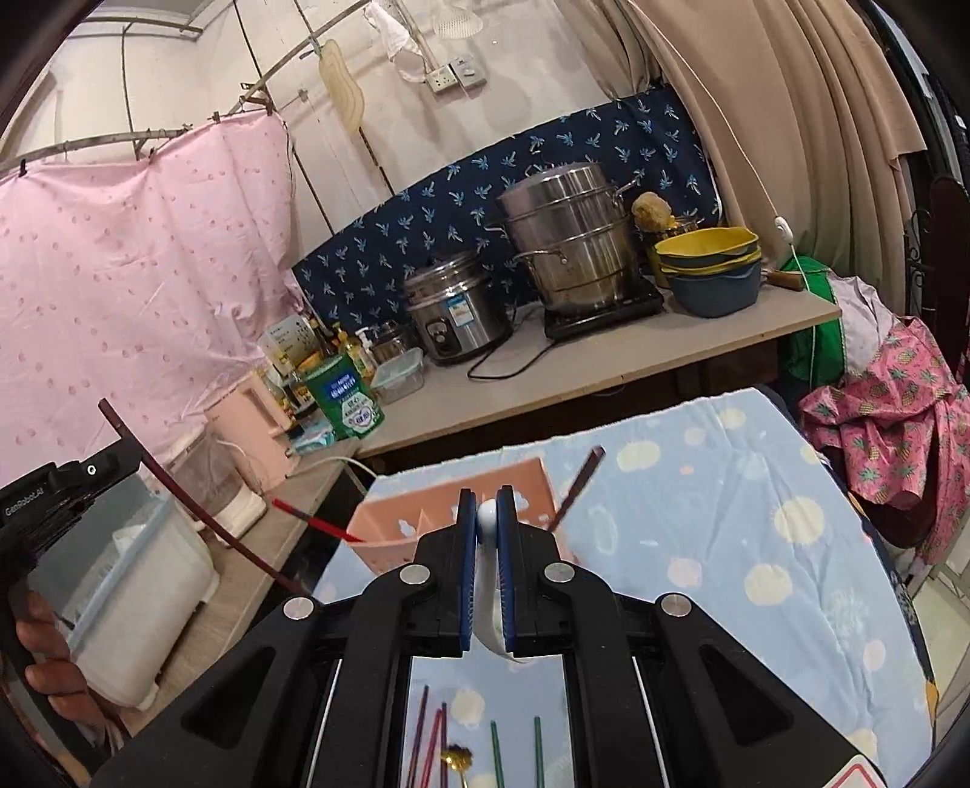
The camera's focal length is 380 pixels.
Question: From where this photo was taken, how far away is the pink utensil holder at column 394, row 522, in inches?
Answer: Around 14.2 in

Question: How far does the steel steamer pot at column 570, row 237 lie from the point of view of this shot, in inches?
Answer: Around 28.0 in

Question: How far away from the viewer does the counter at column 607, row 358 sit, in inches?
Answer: Around 27.1 in

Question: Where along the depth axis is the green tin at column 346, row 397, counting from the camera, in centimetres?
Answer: Around 80.9 cm

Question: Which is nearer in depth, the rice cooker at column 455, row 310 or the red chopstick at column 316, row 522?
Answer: The red chopstick

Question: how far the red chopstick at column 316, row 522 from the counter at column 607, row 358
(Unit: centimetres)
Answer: Around 57.9 cm

